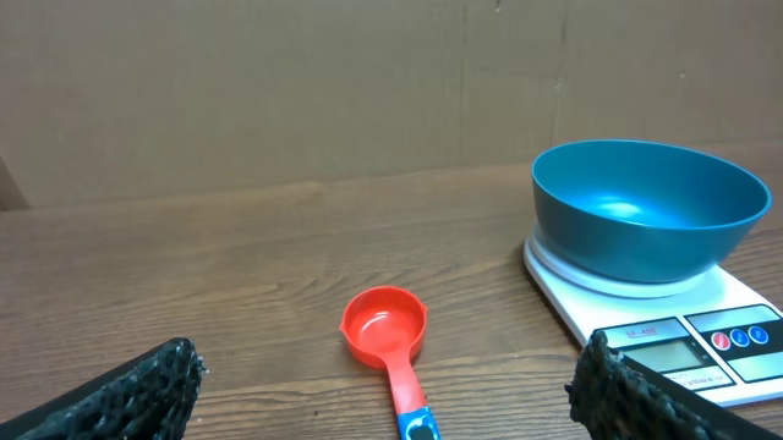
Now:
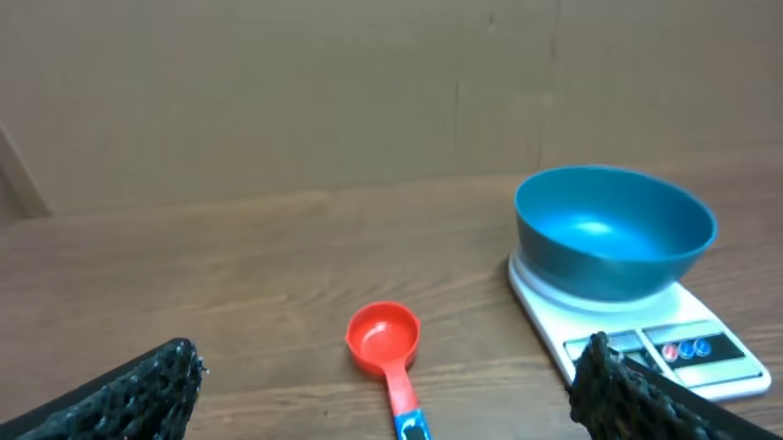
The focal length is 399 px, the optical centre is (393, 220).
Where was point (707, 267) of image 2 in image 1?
[748, 252]
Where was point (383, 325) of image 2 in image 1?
[384, 313]
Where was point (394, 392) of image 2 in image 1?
[397, 388]
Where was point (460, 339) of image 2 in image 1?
[472, 329]
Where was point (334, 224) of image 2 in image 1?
[332, 212]
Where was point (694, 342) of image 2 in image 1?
[748, 330]
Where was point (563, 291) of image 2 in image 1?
[590, 274]
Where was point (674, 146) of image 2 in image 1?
[694, 133]
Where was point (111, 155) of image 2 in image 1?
[95, 142]
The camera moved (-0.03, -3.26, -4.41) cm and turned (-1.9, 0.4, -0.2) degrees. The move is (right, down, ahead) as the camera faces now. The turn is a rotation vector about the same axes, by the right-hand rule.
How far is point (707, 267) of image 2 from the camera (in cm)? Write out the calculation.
Same point in image 1: (748, 252)
Lens distortion: small
With the camera's turn undone = (748, 252) rotated by (1.9, -0.4, 0.2) degrees = (742, 240)
Shift in x = 742 - 707 = 35 px
Pixels from centre = 742 - 393 = 349 px
Depth = (focal length * move right - pixels from centre * move ahead) / shift = (399 * (-0.03) - 349 * (-4.41)) / 35 = (-11.97 - (-1539.09)) / 35 = 1527.12 / 35 = 43.6 cm
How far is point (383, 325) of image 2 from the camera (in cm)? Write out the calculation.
Same point in image 1: (384, 313)
Lens distortion: small
With the camera's turn undone = (384, 313) rotated by (1.9, -0.4, 0.2) degrees = (381, 299)
Shift in y = 299 - 325 = -26 px
Pixels from centre = 299 - 220 = 79 px
Depth = (focal length * move down - pixels from centre * move ahead) / shift = (399 * (-3.26) - 79 * (-4.41)) / (-26) = (-1300.74 - (-348.39)) / (-26) = -952.35 / (-26) = 36.6 cm
